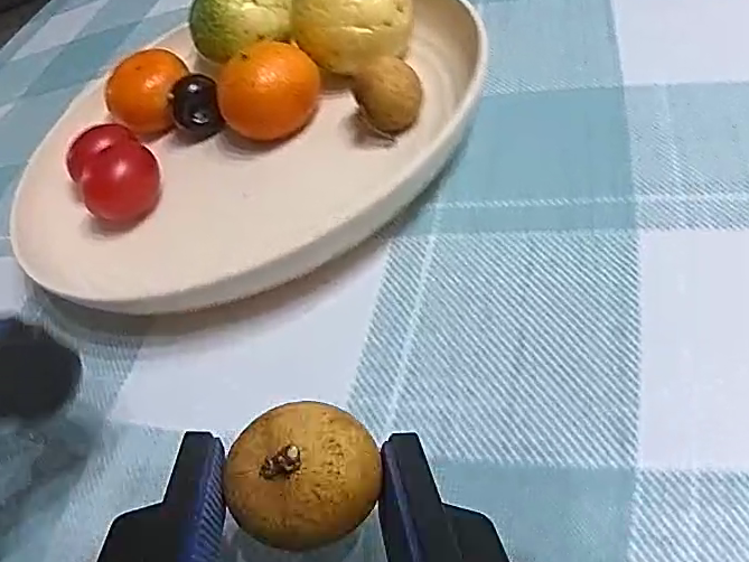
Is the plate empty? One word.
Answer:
No
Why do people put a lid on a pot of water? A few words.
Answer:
To boil it faster
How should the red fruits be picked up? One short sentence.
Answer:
Grip them lightly one at a time so they don't get squashed.
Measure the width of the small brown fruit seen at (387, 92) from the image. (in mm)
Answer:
Maybe 25 millimetres.
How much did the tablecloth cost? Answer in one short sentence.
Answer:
I can't tell its price from the photo.
